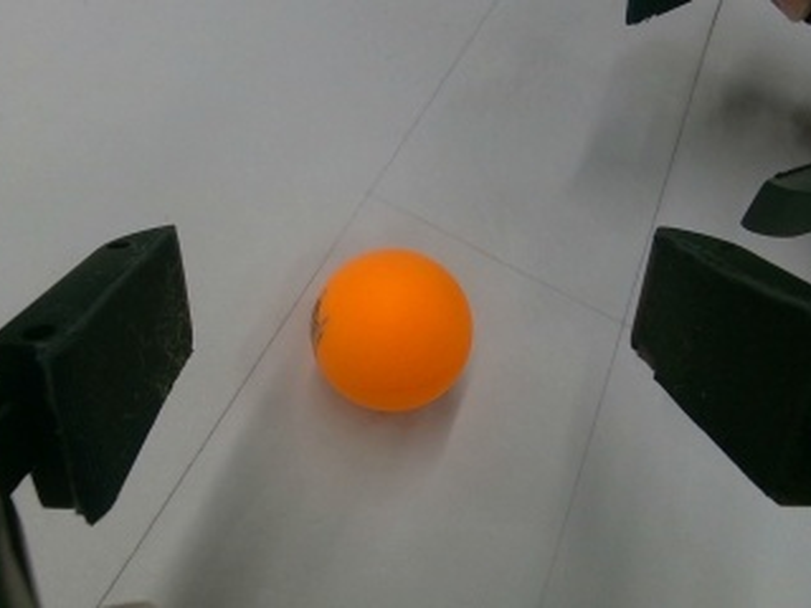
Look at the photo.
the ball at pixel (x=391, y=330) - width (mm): 38
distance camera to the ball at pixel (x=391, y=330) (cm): 12.1
